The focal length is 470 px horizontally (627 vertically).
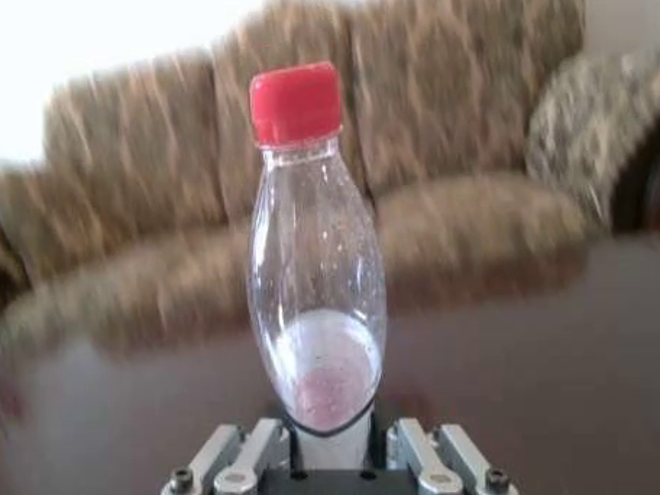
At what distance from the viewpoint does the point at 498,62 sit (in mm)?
1590

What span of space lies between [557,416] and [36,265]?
1.478 metres

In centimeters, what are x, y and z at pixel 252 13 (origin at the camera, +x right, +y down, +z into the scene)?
(-32.4, -72.7, 195.2)

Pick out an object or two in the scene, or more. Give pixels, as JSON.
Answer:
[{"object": "water bottle", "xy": [317, 290]}]

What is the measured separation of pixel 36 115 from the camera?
2.127m

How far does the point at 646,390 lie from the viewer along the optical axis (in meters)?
0.422

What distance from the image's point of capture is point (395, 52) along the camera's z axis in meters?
1.638

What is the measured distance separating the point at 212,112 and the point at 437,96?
2.689 ft

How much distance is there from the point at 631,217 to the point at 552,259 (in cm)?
46.9

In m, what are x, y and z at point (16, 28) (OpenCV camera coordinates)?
(-1.427, -0.750, 2.059)

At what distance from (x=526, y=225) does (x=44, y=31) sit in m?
2.095

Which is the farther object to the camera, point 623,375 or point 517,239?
point 517,239

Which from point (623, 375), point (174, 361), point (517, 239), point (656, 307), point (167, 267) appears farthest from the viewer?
point (167, 267)

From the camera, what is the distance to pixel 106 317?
1.205 meters

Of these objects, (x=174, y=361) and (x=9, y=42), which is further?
(x=9, y=42)

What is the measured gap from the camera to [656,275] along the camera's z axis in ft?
2.027

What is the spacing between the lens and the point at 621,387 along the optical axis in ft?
1.413

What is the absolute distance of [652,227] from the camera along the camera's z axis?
1.072 m
